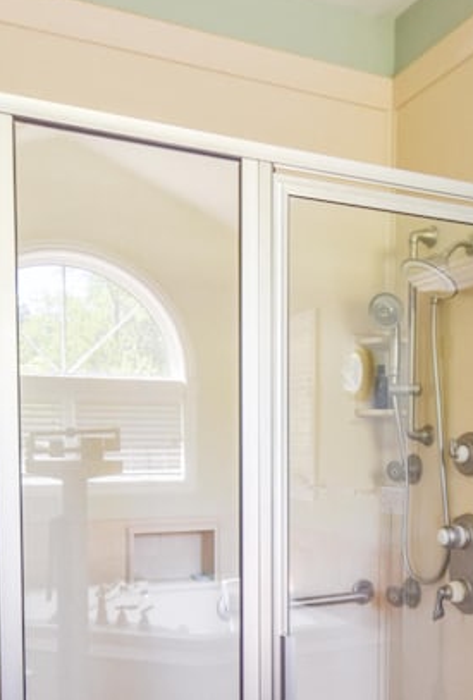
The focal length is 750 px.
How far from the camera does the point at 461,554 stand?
1.98 metres

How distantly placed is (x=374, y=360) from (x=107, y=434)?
0.75m

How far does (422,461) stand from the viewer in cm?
206

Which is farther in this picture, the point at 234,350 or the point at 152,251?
the point at 152,251

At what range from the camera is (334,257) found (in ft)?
5.89

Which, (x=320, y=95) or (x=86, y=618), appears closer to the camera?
(x=86, y=618)

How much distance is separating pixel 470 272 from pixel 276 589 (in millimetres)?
1008

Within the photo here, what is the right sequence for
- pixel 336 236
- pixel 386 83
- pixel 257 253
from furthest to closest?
1. pixel 386 83
2. pixel 336 236
3. pixel 257 253

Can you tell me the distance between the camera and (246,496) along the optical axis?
1334 mm

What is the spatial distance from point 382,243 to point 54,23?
3.21 ft

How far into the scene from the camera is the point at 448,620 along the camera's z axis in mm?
2031

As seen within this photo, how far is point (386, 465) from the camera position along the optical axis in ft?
6.82

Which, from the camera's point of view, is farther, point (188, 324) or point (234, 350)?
point (188, 324)

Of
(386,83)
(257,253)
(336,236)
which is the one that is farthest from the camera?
(386,83)

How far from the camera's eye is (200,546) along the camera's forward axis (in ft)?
6.51

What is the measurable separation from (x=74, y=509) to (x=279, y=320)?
840mm

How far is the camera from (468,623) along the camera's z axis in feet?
6.45

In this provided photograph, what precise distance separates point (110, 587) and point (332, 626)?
0.65 metres

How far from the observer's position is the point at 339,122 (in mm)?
2408

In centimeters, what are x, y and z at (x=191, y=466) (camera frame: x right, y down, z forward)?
(-12, 32, 201)

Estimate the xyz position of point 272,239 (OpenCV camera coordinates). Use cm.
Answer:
(7, -18, 142)

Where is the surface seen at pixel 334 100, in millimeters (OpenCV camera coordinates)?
(294, -705, 2399)

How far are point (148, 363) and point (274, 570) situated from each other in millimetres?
869
